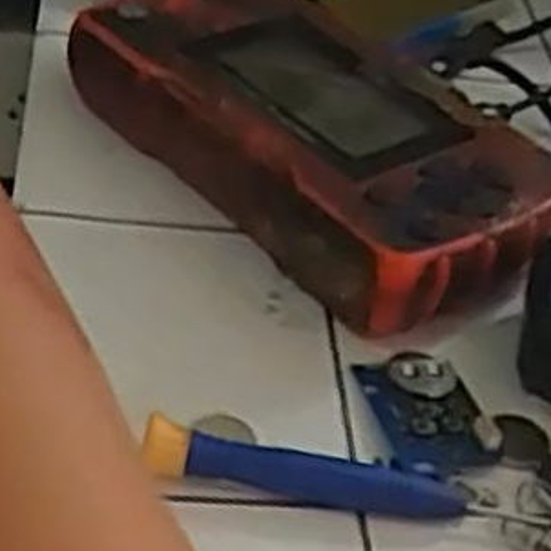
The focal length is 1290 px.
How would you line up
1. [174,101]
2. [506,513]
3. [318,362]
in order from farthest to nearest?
[174,101]
[318,362]
[506,513]

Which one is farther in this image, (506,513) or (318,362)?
(318,362)

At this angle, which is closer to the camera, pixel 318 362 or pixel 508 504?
pixel 508 504

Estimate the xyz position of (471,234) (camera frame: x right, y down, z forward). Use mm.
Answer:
(58, -12, 381)

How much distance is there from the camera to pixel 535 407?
0.379 metres

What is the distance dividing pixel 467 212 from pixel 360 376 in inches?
2.43

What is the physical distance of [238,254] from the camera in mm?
418

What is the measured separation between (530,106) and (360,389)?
16.9cm

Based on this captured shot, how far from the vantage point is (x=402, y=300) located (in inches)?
14.91

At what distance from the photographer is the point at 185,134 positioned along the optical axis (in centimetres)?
42.1

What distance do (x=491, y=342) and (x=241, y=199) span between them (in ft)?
0.301

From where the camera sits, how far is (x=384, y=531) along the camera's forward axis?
0.336 meters

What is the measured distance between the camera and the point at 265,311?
401 mm

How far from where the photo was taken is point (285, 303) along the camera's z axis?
1.320 ft

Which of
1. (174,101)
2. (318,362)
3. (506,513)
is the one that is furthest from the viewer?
(174,101)

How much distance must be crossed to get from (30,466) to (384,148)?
270mm

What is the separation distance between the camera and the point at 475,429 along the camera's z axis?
1.188 ft

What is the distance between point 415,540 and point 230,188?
13.6 cm

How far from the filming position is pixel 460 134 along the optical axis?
1.404 feet

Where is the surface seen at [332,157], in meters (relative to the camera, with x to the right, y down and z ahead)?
(0.018, -0.037, 0.410)

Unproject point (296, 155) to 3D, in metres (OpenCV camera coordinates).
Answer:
(0.007, -0.037, 0.402)

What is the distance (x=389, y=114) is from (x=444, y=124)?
0.019 m
